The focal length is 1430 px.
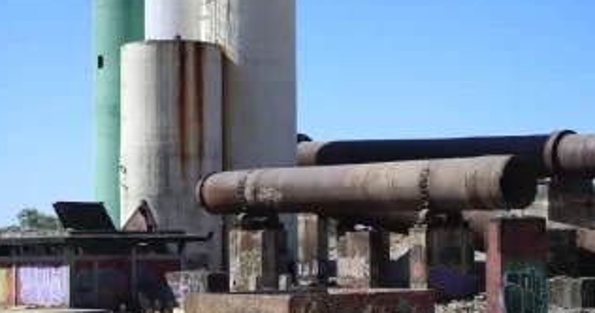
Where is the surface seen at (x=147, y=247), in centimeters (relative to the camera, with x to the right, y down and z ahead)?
(-435, 265, 4167)

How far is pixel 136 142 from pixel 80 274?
559 inches

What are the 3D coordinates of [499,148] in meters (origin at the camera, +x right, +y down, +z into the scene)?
(6.70, -0.28, 47.09)

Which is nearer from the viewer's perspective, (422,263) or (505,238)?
(505,238)

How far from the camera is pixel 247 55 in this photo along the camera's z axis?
54147 mm

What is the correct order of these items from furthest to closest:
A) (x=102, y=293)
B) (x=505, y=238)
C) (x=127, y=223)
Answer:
(x=127, y=223), (x=102, y=293), (x=505, y=238)

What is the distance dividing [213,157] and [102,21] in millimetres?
12571

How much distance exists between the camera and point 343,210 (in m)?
42.0

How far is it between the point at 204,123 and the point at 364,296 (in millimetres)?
21406

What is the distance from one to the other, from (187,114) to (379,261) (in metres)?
12.2

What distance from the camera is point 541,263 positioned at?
2328 centimetres

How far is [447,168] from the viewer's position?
125 ft

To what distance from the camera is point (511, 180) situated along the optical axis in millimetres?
37297

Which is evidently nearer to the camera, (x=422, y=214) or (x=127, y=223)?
(x=422, y=214)

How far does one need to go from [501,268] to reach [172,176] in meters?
29.8

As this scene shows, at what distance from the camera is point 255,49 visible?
5416 centimetres

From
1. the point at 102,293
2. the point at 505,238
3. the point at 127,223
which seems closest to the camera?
the point at 505,238

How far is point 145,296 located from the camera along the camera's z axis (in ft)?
129

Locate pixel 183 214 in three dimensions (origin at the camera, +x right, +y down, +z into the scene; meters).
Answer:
(-4.10, 2.07, 51.62)

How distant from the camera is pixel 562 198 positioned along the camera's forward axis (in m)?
51.4

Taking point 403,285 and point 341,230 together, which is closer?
point 403,285

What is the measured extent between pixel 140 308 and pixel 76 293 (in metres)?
1.80

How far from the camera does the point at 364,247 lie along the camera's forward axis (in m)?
42.6
